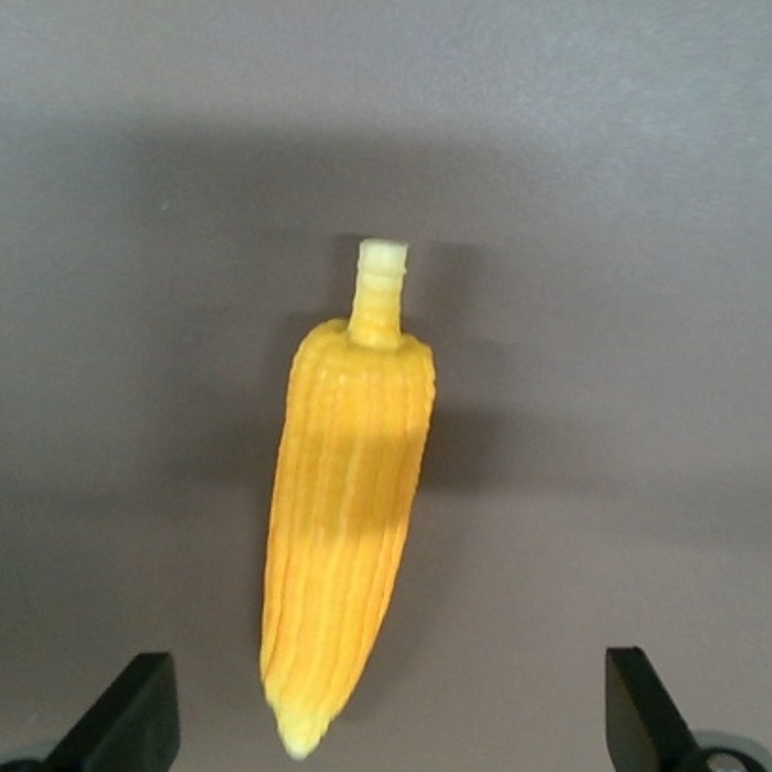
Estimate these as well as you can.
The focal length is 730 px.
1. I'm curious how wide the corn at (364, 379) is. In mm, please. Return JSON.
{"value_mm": 46}
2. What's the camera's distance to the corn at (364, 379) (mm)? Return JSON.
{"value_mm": 226}
